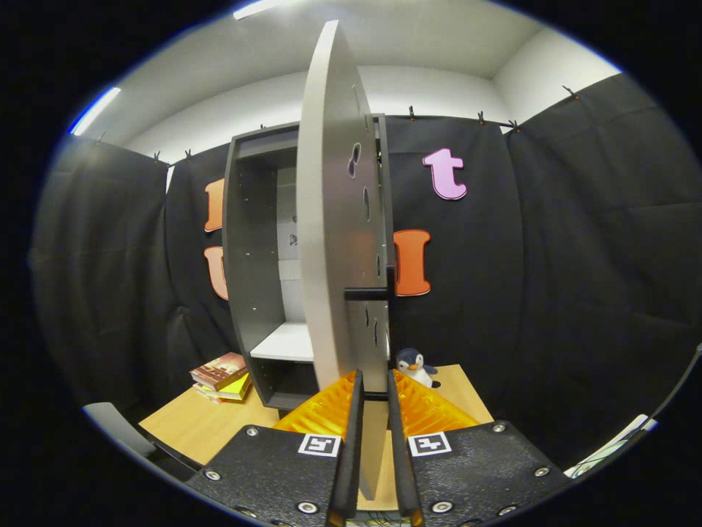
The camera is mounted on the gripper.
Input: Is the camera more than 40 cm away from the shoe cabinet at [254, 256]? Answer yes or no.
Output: Yes.
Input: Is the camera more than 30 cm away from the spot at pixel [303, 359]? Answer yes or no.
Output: Yes.
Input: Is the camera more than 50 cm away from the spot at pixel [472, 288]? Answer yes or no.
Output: Yes.
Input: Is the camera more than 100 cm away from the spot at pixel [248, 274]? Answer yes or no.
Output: No.
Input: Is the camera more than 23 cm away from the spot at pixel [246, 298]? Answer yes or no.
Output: Yes.
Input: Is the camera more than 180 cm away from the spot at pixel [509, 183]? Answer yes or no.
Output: No.
